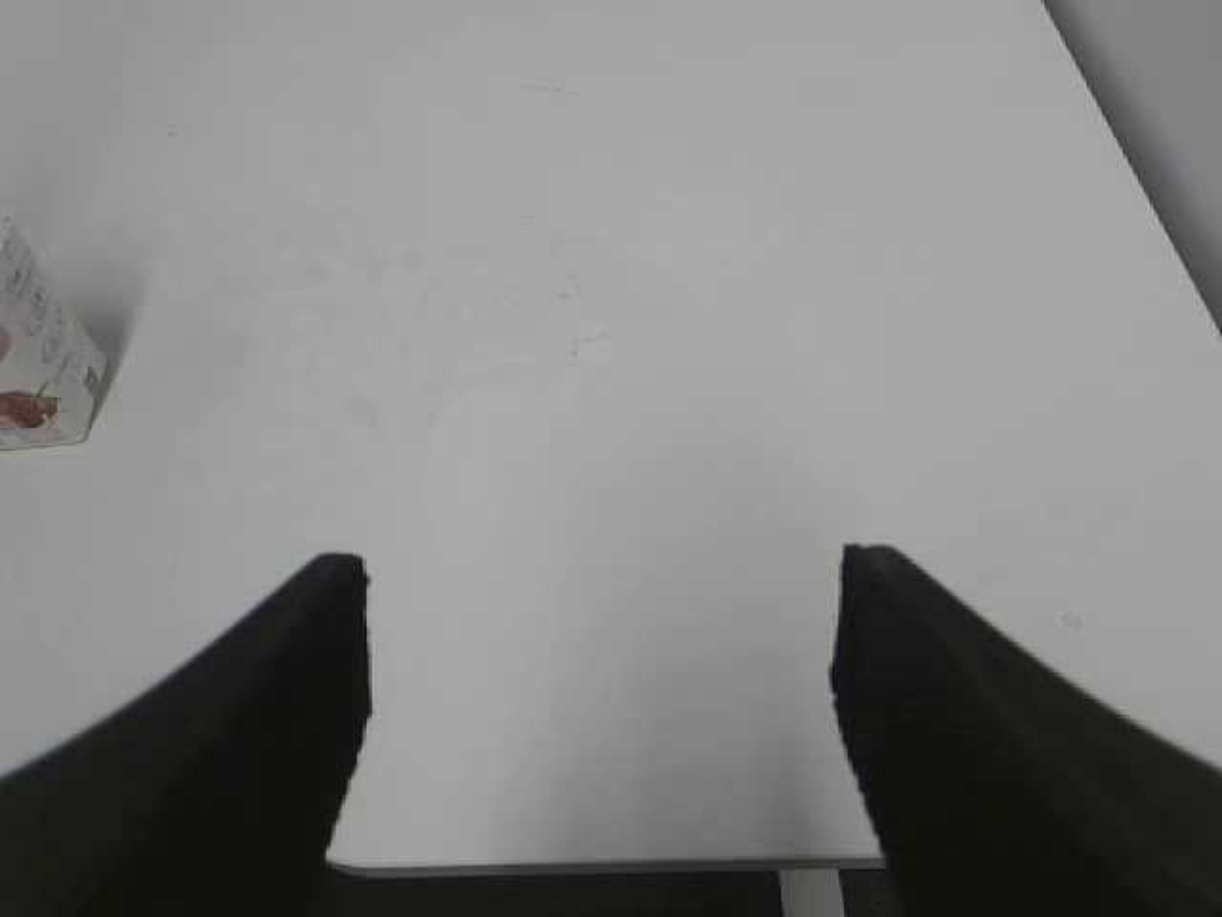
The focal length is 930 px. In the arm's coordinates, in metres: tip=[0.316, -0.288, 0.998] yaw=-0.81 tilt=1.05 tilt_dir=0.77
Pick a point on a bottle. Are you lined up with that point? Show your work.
Bottle: pixel (42, 365)
Spot straight below the gripper: (606, 908)
Offset right in the picture ≈ -0.226 m
Offset up in the picture ≈ 0.198 m
Picture right, in the arm's axes = (cos(yaw), sin(yaw)) = (cos(-0.81), sin(-0.81)) = (0.689, -0.724)
Picture up, in the arm's axes = (-sin(yaw), cos(yaw)) = (0.724, 0.689)
Move = offset right × picture right + offset up × picture up = -0.226 × (0.689, -0.724) + 0.198 × (0.724, 0.689) = (-0.012, 0.300) m
New position = tip + move = (0.316, -0.288) + (-0.012, 0.300) = (0.304, 0.012) m
Length of the move = √((-0.012)² + 0.300²) = 0.300 m
Lined up (within 0.02 m)? 0.300 ≥ 0.02, so no
